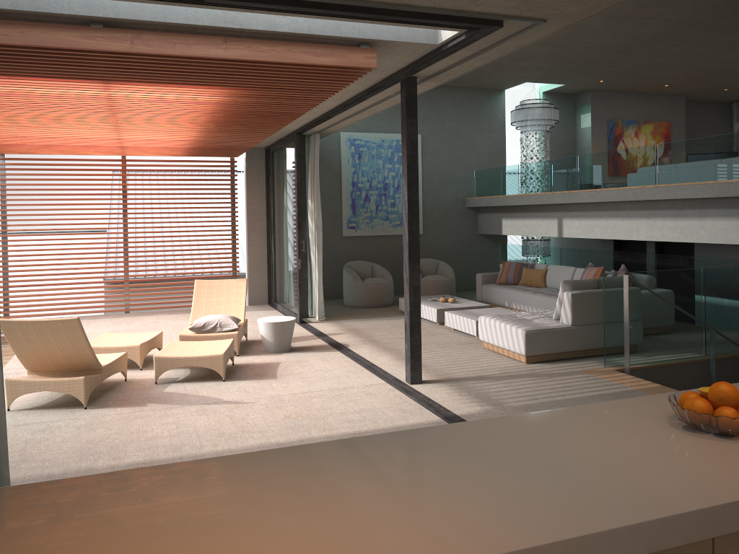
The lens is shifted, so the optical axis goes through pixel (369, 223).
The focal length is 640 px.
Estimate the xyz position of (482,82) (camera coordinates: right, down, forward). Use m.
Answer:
(2.30, -2.87, 12.99)

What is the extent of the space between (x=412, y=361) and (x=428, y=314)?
3497 millimetres

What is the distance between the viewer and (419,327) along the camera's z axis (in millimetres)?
6130

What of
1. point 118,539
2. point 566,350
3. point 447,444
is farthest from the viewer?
point 566,350

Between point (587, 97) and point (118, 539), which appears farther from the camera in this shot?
point (587, 97)

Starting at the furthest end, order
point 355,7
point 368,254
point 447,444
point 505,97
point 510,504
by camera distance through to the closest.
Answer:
point 505,97
point 368,254
point 355,7
point 447,444
point 510,504

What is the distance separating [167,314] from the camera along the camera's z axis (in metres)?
11.0

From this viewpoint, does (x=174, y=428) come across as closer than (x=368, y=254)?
Yes

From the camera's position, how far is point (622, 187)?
939cm

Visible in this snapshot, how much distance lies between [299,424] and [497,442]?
130 inches

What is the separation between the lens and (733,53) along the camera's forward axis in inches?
431

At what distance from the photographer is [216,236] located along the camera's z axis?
1620cm

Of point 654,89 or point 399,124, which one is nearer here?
point 399,124

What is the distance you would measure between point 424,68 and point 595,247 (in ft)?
27.2

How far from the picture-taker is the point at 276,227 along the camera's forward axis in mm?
11279

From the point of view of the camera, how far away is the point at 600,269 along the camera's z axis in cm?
892

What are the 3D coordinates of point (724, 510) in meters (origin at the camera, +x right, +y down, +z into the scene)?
(0.87, 0.71, 1.57)

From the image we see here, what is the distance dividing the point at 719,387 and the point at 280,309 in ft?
30.9

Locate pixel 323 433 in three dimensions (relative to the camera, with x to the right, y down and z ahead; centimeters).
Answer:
(-35, 159, 485)

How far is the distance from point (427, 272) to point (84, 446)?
26.5 feet

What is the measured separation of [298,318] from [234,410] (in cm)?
430

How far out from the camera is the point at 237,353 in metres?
7.58

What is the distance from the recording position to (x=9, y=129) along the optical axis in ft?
25.6
